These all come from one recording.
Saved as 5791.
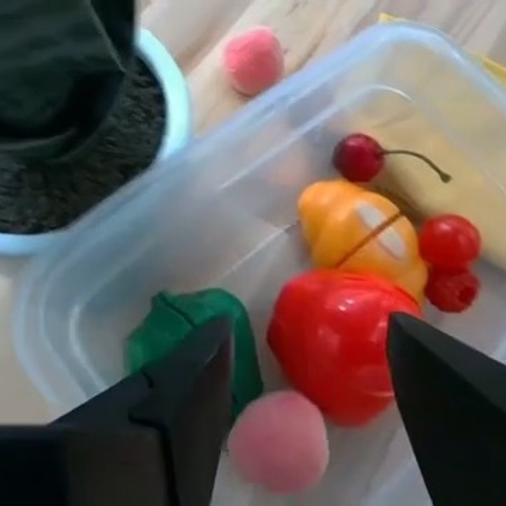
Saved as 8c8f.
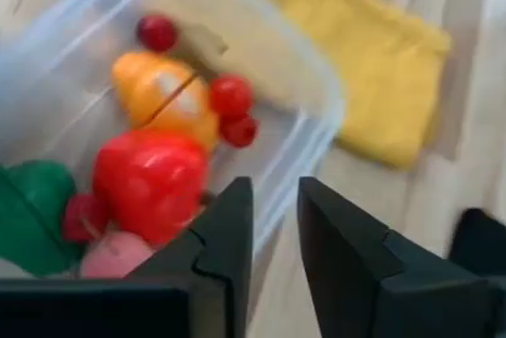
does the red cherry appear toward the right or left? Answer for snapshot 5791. Right
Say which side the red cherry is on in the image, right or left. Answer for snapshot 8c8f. Left
